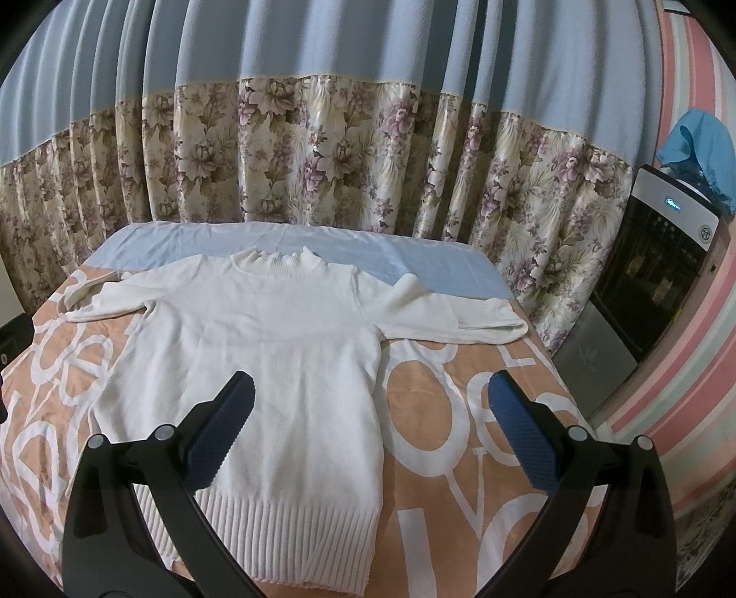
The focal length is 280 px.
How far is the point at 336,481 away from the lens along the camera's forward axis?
0.762 ft

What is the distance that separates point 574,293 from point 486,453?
2.578ft

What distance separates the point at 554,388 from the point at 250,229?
713mm

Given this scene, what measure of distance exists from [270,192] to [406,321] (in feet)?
2.19

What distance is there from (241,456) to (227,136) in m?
0.91

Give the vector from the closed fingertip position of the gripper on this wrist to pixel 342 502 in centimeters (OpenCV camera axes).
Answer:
(-2.6, 16.1, 8.8)

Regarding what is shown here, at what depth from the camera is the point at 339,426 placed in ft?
0.93

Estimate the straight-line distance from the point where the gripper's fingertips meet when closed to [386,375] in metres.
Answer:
0.24

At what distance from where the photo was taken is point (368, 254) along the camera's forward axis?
1.998 ft

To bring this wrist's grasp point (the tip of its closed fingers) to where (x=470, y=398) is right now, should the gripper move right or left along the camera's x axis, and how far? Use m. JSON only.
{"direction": "right", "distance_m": 0.132}

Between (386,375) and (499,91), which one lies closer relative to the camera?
(386,375)

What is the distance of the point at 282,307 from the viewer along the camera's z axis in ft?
1.42

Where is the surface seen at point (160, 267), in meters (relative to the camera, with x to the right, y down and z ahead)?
(-0.422, -0.056, 0.463)

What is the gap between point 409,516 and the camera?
0.21 metres

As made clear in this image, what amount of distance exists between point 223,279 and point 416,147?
63.7cm

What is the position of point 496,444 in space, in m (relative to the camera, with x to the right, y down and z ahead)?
(0.154, 0.180, 0.282)

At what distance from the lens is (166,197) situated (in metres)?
0.77

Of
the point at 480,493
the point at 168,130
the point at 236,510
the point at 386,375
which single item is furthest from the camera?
the point at 168,130

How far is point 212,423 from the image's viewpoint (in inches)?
2.84

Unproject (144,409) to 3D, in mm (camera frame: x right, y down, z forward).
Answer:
(-270, 138, 241)

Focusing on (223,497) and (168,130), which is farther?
(168,130)

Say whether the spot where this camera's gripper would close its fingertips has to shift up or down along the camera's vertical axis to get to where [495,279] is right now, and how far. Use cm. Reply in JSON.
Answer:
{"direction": "up", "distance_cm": 7.1}

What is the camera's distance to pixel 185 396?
0.27 m

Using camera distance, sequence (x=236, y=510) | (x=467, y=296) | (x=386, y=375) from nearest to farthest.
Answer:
(x=236, y=510)
(x=386, y=375)
(x=467, y=296)

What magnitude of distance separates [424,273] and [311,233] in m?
0.28

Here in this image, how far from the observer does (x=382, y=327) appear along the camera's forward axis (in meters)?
0.42

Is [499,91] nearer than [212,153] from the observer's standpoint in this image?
Yes
